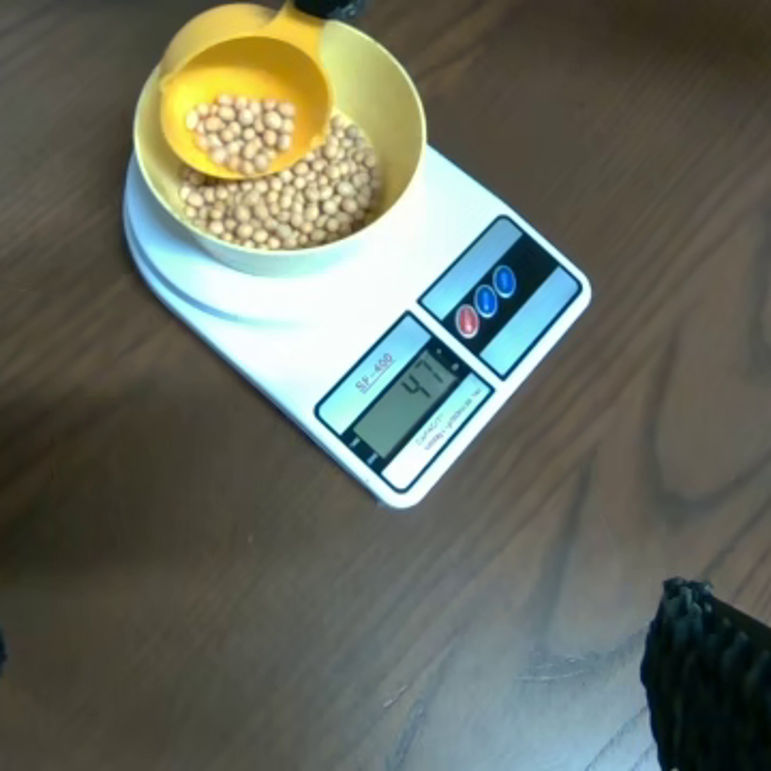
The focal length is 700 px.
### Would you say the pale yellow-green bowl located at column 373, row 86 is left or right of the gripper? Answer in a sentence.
Relative to the gripper, the pale yellow-green bowl located at column 373, row 86 is on the right.

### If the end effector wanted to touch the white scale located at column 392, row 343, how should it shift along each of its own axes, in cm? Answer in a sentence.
You'd move 3.0 cm to the right, 5.1 cm down and 22.6 cm forward.

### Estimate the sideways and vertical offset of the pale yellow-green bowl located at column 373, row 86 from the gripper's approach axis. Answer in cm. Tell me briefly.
You'd move 2.1 cm to the right and 5.6 cm up.

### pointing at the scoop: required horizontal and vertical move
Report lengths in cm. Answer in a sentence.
The in-plane displacement between the gripper axis and the scoop amounts to 3.5 cm to the left and 6.9 cm up.

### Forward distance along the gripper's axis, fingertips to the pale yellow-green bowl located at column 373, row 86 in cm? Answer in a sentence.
The axial distance from the jaws to the pale yellow-green bowl located at column 373, row 86 is 26.6 cm.

